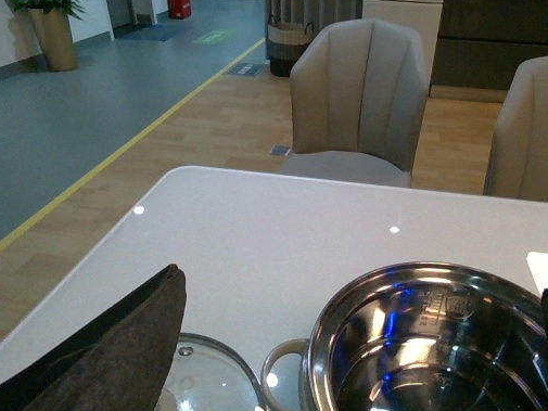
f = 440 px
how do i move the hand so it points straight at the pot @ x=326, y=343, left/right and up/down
left 0.006 m / down 0.212 m
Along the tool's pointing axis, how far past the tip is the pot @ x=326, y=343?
roughly 0.166 m
